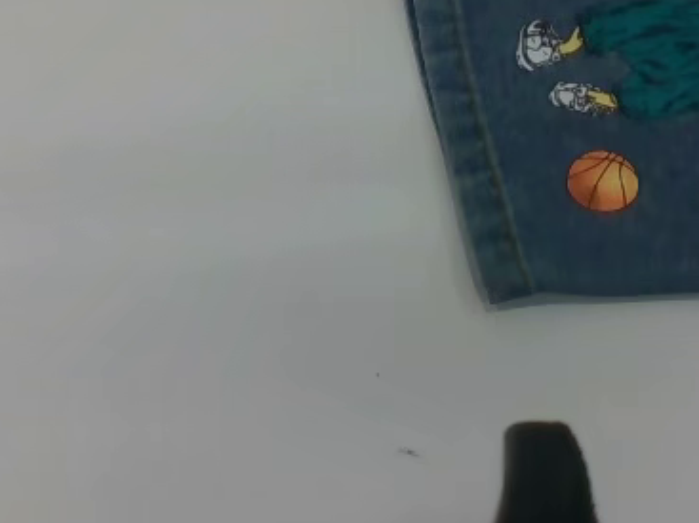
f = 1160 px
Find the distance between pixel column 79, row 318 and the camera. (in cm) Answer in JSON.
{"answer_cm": 43.8}
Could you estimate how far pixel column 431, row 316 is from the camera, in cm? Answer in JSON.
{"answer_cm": 42.9}
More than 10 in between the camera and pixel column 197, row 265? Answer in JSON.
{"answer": true}
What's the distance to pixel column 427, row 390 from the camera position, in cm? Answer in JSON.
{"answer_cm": 41.6}
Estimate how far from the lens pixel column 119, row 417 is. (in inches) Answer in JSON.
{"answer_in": 16.5}
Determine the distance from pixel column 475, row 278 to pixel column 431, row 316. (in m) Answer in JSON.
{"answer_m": 0.023}
